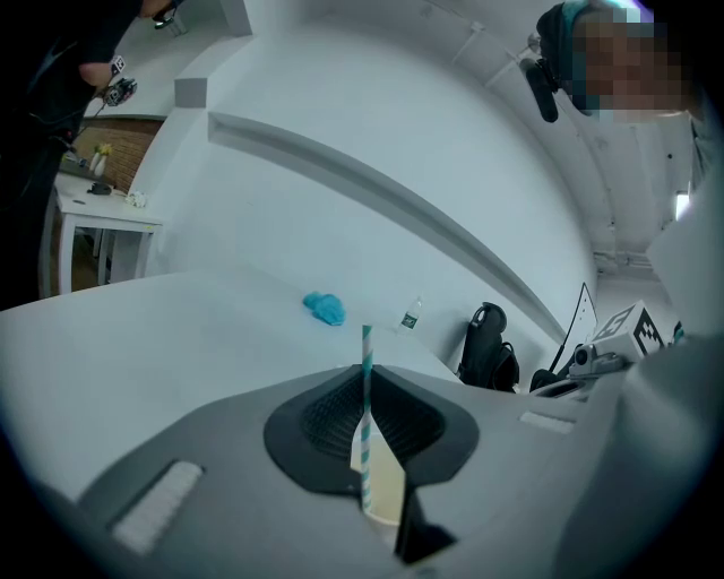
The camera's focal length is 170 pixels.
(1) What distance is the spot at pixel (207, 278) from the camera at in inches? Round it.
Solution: 16 inches
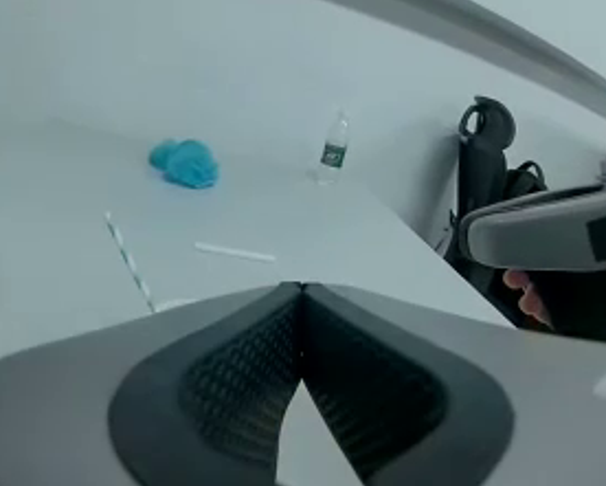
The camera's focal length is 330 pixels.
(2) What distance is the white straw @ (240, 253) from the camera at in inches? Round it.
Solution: 21 inches
